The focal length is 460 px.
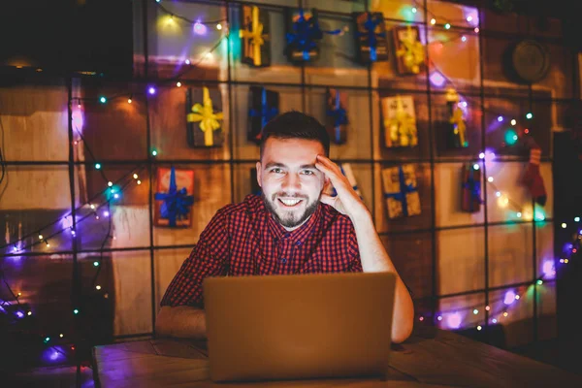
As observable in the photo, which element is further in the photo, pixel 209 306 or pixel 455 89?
pixel 455 89

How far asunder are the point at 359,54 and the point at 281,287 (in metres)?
2.90

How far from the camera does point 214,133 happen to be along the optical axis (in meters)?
3.12

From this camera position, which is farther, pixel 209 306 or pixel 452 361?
pixel 452 361

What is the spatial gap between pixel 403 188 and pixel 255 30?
1.63m

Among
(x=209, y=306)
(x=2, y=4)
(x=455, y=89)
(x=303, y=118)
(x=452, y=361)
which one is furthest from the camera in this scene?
(x=455, y=89)

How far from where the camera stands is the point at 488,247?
13.6ft

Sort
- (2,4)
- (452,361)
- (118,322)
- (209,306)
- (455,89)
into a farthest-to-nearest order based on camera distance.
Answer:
(455,89) → (118,322) → (2,4) → (452,361) → (209,306)

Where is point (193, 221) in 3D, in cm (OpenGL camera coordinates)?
(-67, -19, -318)

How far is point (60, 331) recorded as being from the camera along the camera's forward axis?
9.27 feet

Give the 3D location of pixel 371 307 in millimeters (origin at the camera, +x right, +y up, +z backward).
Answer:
(177, -247, -1007)

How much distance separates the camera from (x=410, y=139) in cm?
364

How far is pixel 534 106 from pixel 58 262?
4.25 metres

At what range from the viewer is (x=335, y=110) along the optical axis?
3402 millimetres

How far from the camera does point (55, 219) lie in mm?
2848

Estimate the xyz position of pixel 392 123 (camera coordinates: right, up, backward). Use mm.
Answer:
(792, 549, -3605)

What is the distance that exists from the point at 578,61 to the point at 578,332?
2643mm

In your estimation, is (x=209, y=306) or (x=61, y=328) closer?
(x=209, y=306)

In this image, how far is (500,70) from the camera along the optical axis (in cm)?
426

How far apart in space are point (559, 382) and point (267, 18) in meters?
2.88

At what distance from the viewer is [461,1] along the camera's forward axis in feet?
13.4

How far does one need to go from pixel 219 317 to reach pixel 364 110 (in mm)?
2925

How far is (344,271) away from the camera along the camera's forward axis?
6.51 ft
